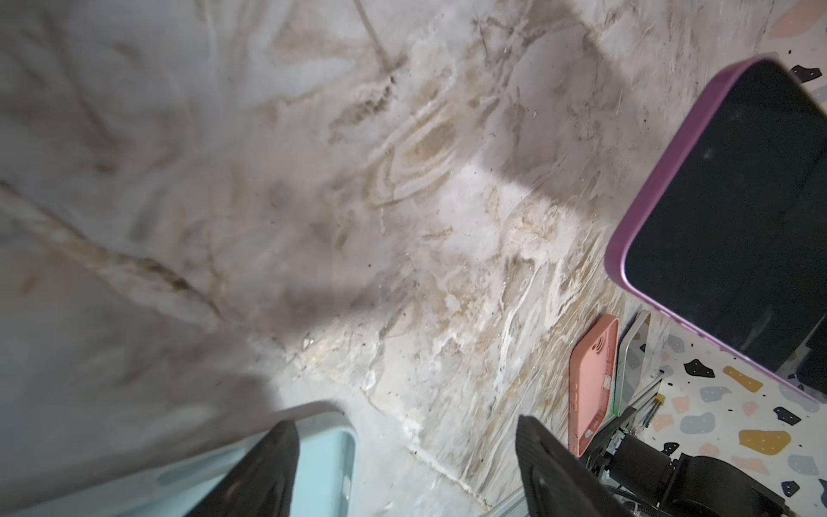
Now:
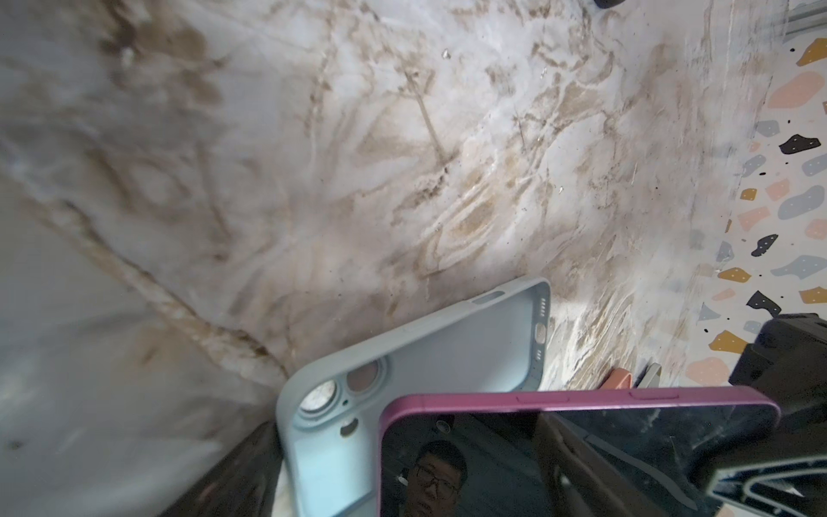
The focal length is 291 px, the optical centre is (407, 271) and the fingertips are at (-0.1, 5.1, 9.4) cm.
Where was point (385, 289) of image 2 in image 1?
[330, 218]
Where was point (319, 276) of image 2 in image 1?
[243, 199]
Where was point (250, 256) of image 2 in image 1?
[146, 169]
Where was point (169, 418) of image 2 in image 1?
[71, 358]
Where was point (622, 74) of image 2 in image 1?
out of view
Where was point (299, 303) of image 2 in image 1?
[222, 230]
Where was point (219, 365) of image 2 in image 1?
[127, 298]
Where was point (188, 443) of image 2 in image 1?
[103, 385]
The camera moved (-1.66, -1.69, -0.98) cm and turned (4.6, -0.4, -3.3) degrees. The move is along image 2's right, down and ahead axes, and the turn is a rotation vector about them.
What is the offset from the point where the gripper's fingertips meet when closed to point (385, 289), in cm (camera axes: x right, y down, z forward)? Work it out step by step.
Same point in image 1: (330, 218)
Lens distortion: small
Without the rotation = (330, 218) rotated by (-4.6, 0.4, 3.3) degrees = (336, 238)
Disparity in y = 238 - 289 = -51 px
Pixels from centre = 238 - 271 = -33 px
Depth = (focal length · move down - pixels from centre · move ahead) / disparity = (291 · (-1.69) - (-33) · (-0.98)) / (-51) = (-491.79 - 32.34) / (-51) = -524.13 / (-51) = 10.3 cm
Right of the camera = (x - centre x) · depth / focal length = (385 - 407) · 10.3 / 291 = -0.8 cm
Down from the camera = (y - centre y) · depth / focal length = (289 - 271) · 10.3 / 291 = 0.6 cm
Offset = (right, down, depth) - fingertips = (-0.8, 0.6, 10.3) - (-0.1, 5.1, 9.4) = (-0.7, -4.5, 0.9) cm
If I closed now, would that point be between the fingertips? no
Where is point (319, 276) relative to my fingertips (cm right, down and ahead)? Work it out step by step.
Same point in image 1: (243, 199)
Lens distortion: small
Without the rotation = (243, 199) rotated by (-4.6, 0.4, 3.3) degrees = (252, 215)
Disparity in x = 252 - 319 = -67 px
Pixels from centre = 252 - 407 = -155 px
Depth = (focal length · move right - pixels from centre · move ahead) / disparity = (291 · (-1.66) - (-155) · (-0.98)) / (-67) = (-483.06 - 151.9) / (-67) = -634.96 / (-67) = 9.5 cm
Right of the camera = (x - centre x) · depth / focal length = (319 - 407) · 9.5 / 291 = -2.9 cm
Down from the camera = (y - centre y) · depth / focal length = (276 - 271) · 9.5 / 291 = 0.2 cm
Offset = (right, down, depth) - fingertips = (-2.9, 0.2, 9.5) - (-0.1, 5.1, 9.4) = (-2.8, -4.9, 0.1) cm
If I closed now, would that point be between the fingertips? no
